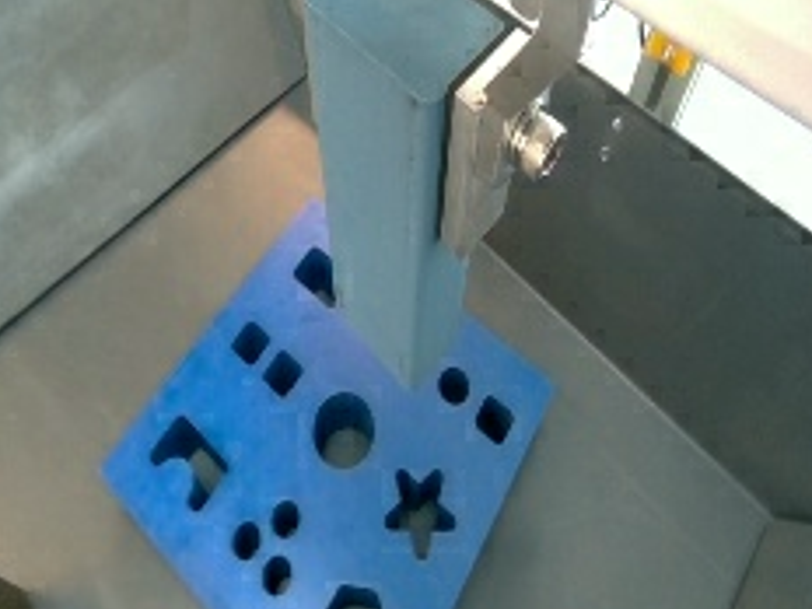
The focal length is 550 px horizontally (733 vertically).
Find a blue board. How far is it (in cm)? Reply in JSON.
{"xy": [323, 512], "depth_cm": 35.0}
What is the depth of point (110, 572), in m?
0.383
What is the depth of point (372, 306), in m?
0.171
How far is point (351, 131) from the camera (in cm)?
12.9
